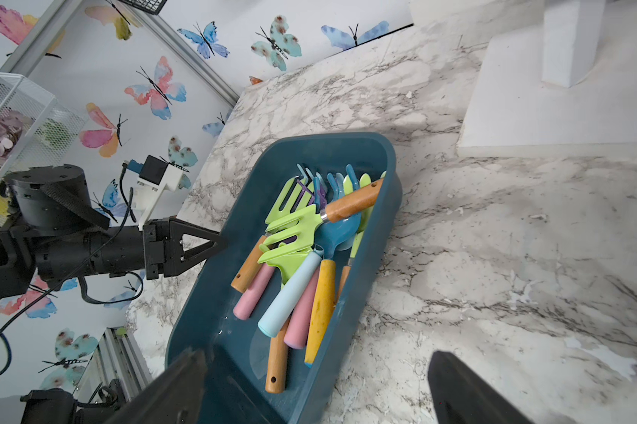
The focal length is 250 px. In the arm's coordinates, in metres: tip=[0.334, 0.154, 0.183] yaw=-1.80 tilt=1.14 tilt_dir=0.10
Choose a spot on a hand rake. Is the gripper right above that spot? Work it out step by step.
Hand rake: at (299, 225)
Going straight down, the gripper lands at: (429, 387)
Offset right in the picture ≈ -0.111 m
Offset up in the picture ≈ 0.169 m
Picture right, in the arm's axes = (cos(yaw), sin(yaw)) = (cos(-1.80), sin(-1.80)) = (-0.227, -0.974)
Picture up, in the arm's axes = (-sin(yaw), cos(yaw)) = (0.974, -0.227)
Move = offset right × picture right + offset up × picture up = -0.111 × (-0.227, -0.974) + 0.169 × (0.974, -0.227) = (0.190, 0.070) m
New position = tip + move = (0.334, 0.154) + (0.190, 0.070) = (0.524, 0.224) m
Length of the move = √(0.190² + 0.070²) = 0.202 m
Lined up (within 0.02 m)? 0.202 ≥ 0.02, so no
